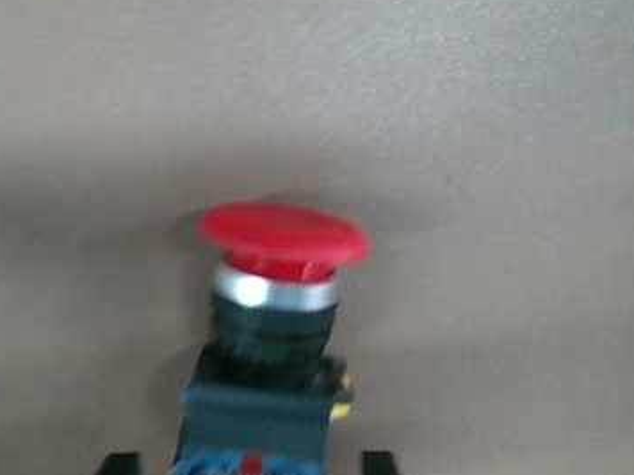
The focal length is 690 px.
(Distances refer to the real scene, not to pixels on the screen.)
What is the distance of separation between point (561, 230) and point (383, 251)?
0.046 m

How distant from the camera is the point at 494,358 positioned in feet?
0.602

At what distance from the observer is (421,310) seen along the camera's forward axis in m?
0.180

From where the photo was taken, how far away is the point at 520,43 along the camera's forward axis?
17.1cm

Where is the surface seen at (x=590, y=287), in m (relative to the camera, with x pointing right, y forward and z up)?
(0.071, 0.182, -0.013)

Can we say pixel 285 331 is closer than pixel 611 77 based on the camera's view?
Yes

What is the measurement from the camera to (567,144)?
176mm

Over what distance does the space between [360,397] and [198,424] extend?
47 mm

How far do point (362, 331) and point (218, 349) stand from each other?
40 mm

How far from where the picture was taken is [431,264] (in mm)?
178

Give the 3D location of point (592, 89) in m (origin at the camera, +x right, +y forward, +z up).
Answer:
(0.069, 0.174, 0.037)

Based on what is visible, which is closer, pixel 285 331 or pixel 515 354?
pixel 285 331

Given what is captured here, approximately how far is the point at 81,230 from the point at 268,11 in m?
0.071

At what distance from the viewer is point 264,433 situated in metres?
0.156

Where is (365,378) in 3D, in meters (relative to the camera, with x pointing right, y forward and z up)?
(0.013, 0.182, -0.037)

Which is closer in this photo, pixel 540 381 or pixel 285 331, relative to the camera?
pixel 285 331

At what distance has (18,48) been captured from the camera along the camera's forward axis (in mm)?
162

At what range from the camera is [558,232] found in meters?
0.179

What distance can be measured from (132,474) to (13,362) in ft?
0.162

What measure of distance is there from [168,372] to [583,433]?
0.369ft

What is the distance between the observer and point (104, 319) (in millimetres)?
174
